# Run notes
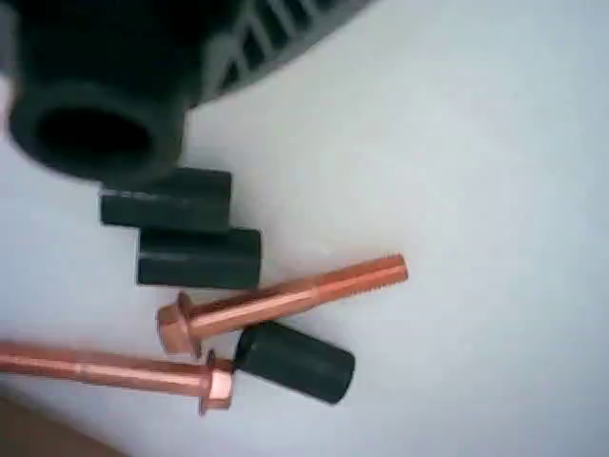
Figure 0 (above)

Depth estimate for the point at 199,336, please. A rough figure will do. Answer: 264 mm
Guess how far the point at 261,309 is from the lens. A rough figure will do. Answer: 270 mm
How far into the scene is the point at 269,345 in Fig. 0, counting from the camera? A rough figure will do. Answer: 277 mm
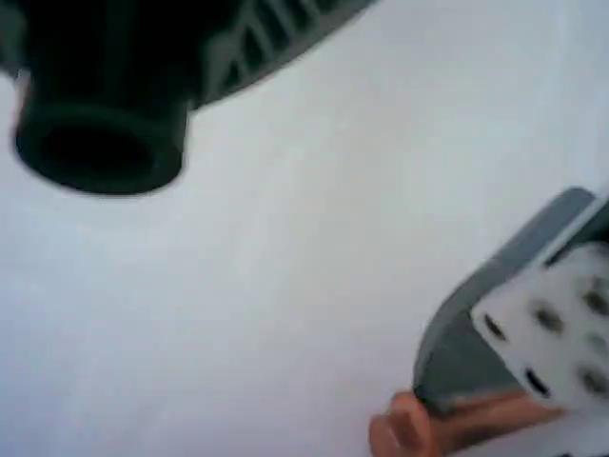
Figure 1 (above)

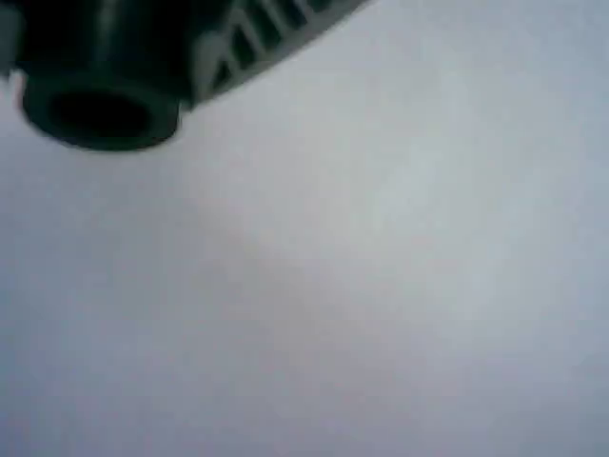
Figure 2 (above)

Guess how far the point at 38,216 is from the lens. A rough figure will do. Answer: 164 mm
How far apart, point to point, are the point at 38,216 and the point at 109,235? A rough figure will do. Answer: 27 mm
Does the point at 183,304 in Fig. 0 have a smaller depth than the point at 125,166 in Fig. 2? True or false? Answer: false
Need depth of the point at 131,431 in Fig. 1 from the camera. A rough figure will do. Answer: 272 mm
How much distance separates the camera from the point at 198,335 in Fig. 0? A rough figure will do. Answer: 264 mm
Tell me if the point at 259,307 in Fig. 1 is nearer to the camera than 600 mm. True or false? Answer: true
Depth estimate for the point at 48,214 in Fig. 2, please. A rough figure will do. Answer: 164 mm
